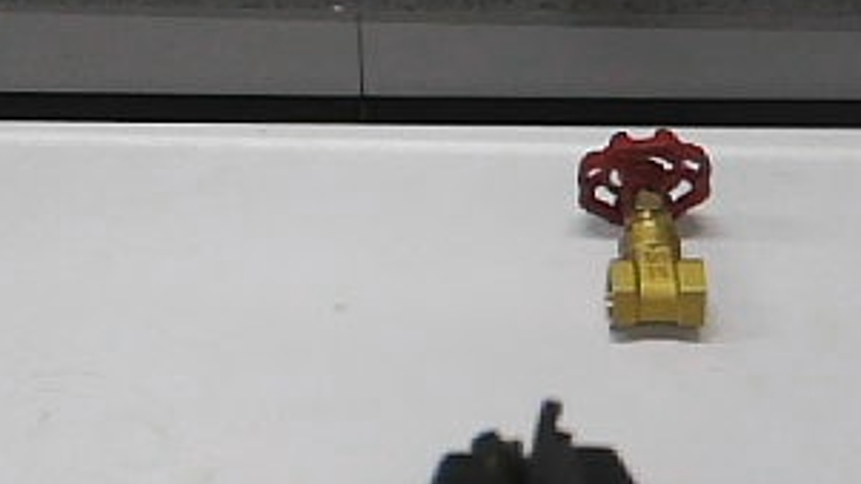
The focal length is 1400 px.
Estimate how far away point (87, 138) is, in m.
0.589
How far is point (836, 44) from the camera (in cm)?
58.2
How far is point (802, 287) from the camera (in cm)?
52.6
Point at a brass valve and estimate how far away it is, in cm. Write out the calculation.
Location: (642, 181)
Opposite edges: (645, 138), (645, 325)
Size in the image = 325 − 138 = 187 px
Real size ≈ 7.2 cm
Distance from the camera = focal length × real size / size in the image = 1400 × 7.2 / 187 = 53.9 cm
